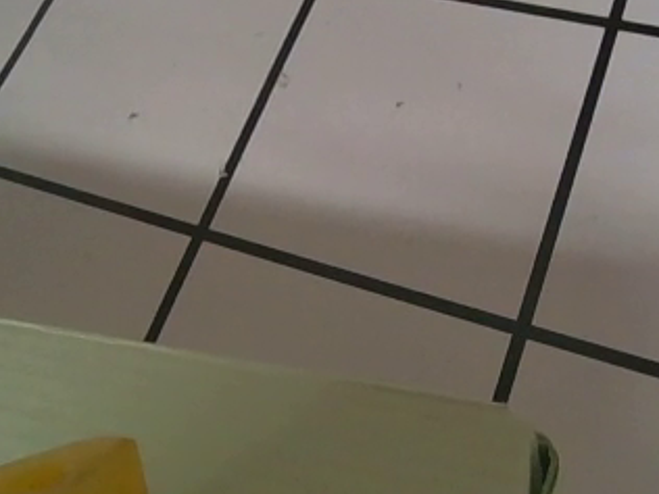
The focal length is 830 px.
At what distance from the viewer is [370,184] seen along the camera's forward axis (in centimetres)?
24.4

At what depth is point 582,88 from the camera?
238 mm

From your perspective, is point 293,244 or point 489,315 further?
point 293,244

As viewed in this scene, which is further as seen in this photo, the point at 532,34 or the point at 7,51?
the point at 7,51

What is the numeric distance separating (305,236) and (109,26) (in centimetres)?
11.5

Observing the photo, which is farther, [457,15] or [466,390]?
[457,15]

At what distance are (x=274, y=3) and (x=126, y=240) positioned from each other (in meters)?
0.094

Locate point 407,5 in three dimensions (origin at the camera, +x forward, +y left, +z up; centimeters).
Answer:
(26.4, -2.6, 7.9)

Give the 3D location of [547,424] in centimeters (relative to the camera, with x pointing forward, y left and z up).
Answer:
(20.8, -5.5, -4.4)

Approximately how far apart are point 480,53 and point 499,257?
0.223ft

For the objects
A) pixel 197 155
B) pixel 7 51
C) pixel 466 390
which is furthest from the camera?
pixel 7 51

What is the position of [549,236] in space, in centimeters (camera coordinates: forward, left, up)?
(22.4, -6.1, 0.3)

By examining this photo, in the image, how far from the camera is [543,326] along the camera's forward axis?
0.710 feet

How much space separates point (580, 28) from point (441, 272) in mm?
89

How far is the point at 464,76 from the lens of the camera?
0.250 meters

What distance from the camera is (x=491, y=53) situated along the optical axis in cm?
25.0

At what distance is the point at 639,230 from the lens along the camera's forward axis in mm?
219

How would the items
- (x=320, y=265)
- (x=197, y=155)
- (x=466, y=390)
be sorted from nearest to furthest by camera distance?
(x=466, y=390) → (x=320, y=265) → (x=197, y=155)

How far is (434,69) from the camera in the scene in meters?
0.253

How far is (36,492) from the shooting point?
8.2 centimetres

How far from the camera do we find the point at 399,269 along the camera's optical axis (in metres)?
0.232

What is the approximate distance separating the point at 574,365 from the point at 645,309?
2.4cm
